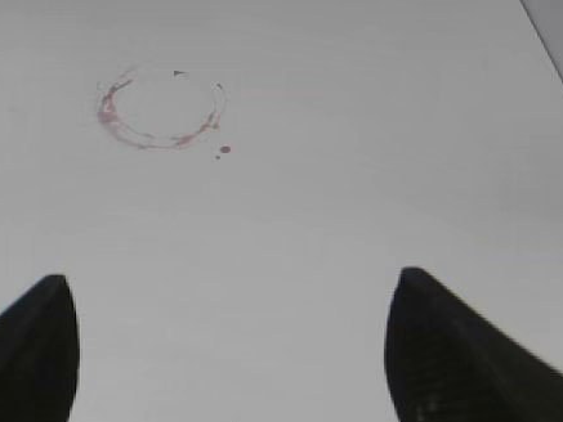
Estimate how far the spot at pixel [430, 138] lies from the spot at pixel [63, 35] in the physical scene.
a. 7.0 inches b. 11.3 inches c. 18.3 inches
b. 11.3 inches
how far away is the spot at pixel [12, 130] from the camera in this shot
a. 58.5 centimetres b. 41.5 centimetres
b. 41.5 centimetres
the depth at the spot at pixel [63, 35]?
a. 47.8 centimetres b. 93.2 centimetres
a. 47.8 centimetres
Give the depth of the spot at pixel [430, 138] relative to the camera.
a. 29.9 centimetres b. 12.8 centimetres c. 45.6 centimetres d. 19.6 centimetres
c. 45.6 centimetres
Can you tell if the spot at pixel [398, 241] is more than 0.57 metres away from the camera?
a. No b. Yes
a. No
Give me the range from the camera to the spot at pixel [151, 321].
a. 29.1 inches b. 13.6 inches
b. 13.6 inches
